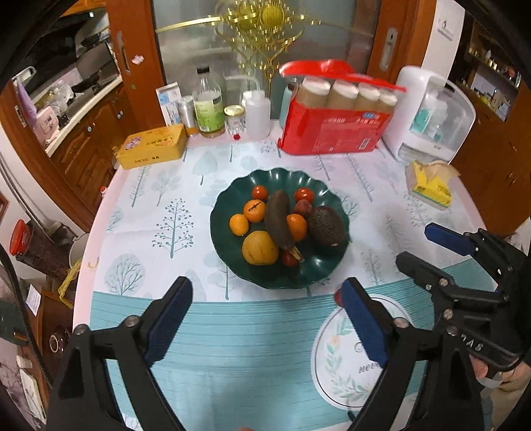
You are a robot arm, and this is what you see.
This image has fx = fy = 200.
Estimate how far the avocado at <325, 225> lies from the yellow citrus at <260, 249> in the physical scene.
[A] 105 mm
[B] 197 mm
[C] 698 mm
[D] 371 mm
A

Depth-wise, which is further back, the blackened banana at <278, 217> or the yellow tissue pack at <431, 186>?
[A] the blackened banana
[B] the yellow tissue pack
B

So how far away from us is the dark green scalloped plate at <315, 270> in this picture?
[A] 523 mm
[B] 304 mm
B

What's the distance from my viewpoint to the yellow tin at <151, 146>?
[A] 414 mm
[B] 192 mm
A

What's the depth of the yellow citrus at <260, 249> in this frame?
[A] 636 mm
[B] 953 mm
[C] 424 mm
[D] 283 mm
D

